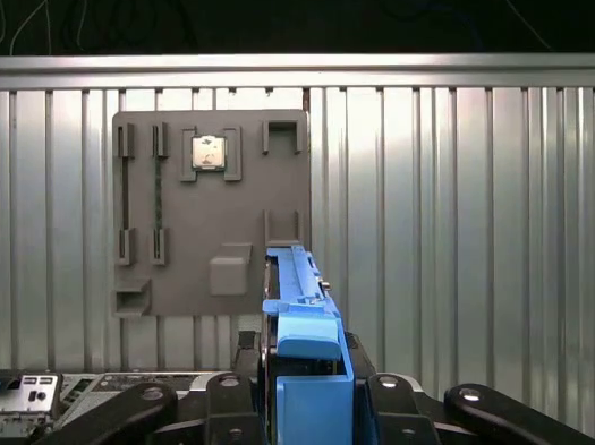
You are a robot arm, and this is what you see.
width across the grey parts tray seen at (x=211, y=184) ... 0.203 m
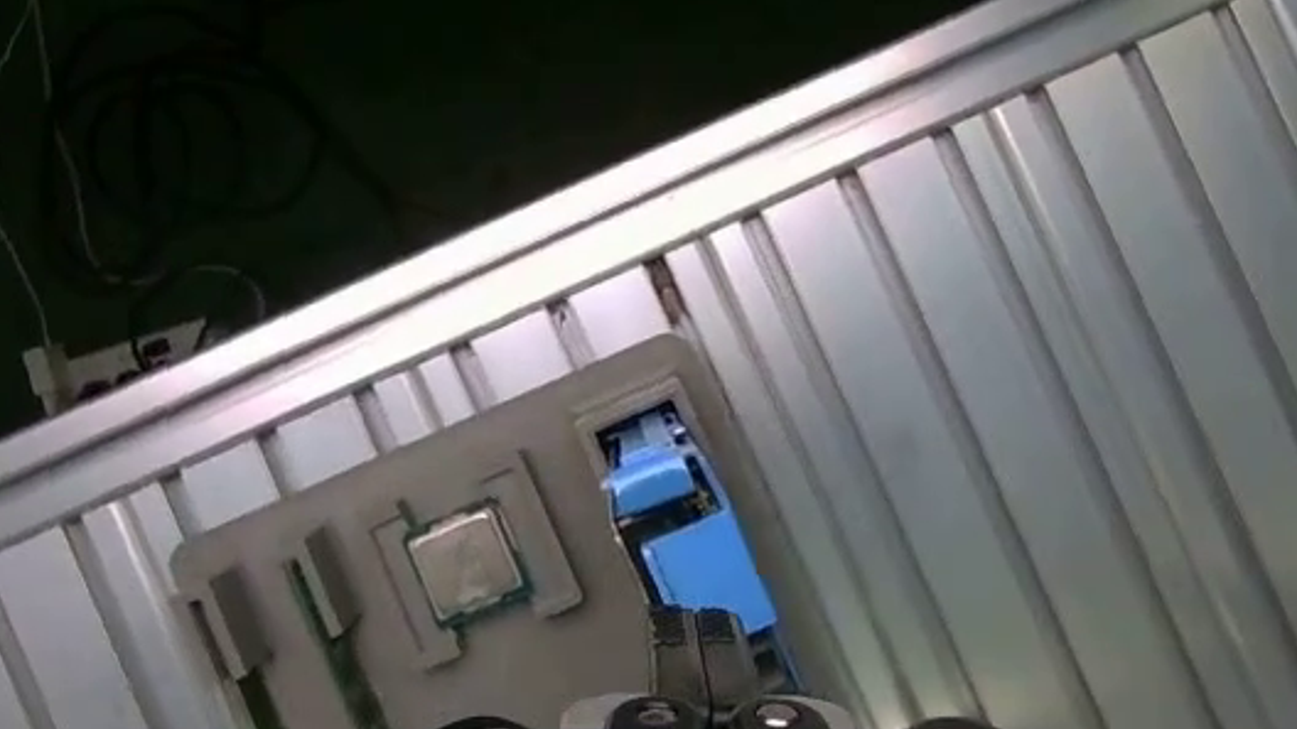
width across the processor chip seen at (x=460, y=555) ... 0.033 m
